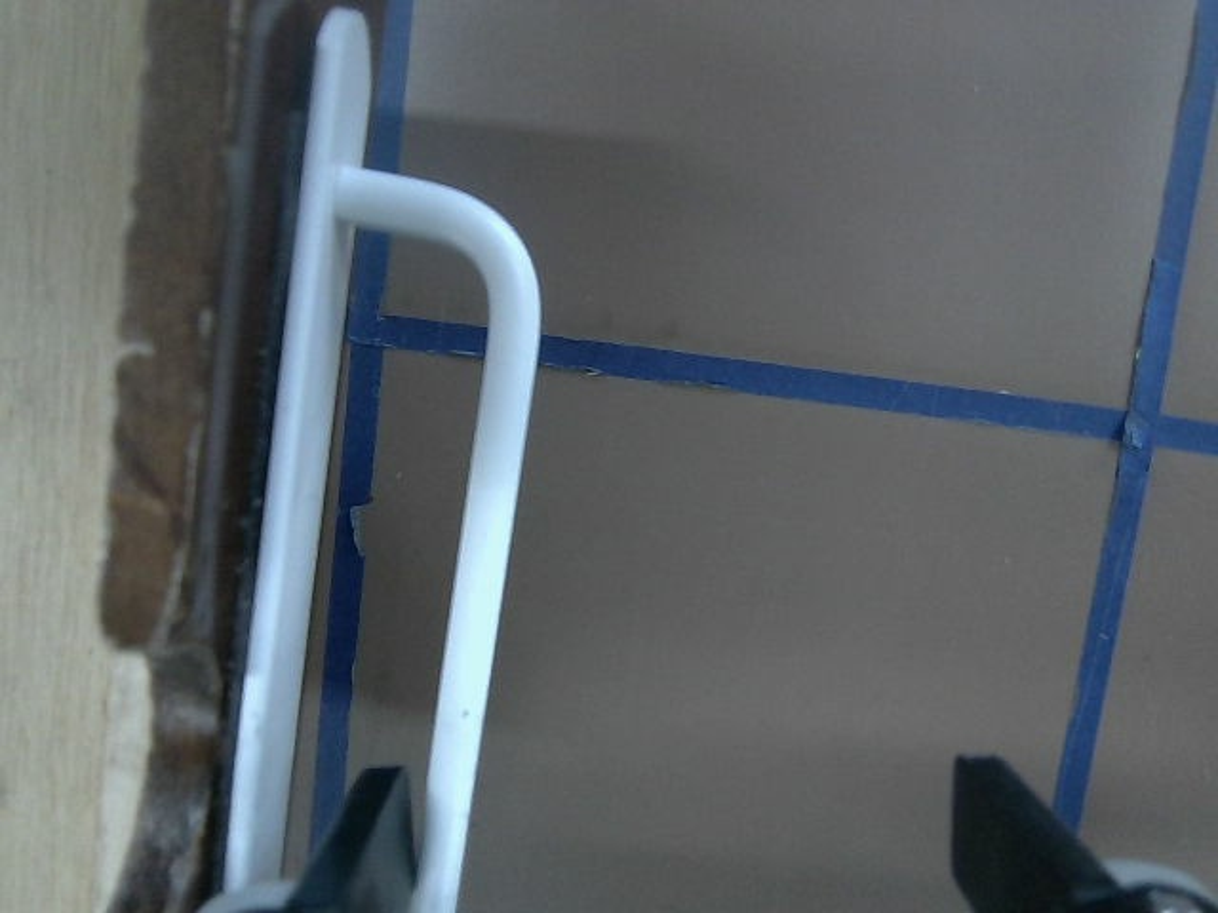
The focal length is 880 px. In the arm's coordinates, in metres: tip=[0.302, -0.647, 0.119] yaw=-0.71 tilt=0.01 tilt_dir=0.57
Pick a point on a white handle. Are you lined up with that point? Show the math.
White handle: at (345, 194)
Going straight down, the gripper lands at: (651, 612)
Gap right in the image ≈ -0.048 m
Gap up in the image ≈ 0.100 m
Image right, in the arm's axes = (cos(yaw), sin(yaw)) = (cos(-0.71), sin(-0.71)) = (0.758, -0.652)
Image up, in the arm's axes = (-sin(yaw), cos(yaw)) = (0.652, 0.758)
Move = gap right * image right + gap up * image up = -0.048 * (0.758, -0.652) + 0.100 * (0.652, 0.758) = (0.029, 0.107) m
Goal = tip + move = (0.302, -0.647) + (0.029, 0.107) = (0.331, -0.540) m
Distance to move = sqrt(0.029^2 + 0.107^2) = 0.111 m
Lined up (within 0.02 m)? 0.111 >= 0.02, so no
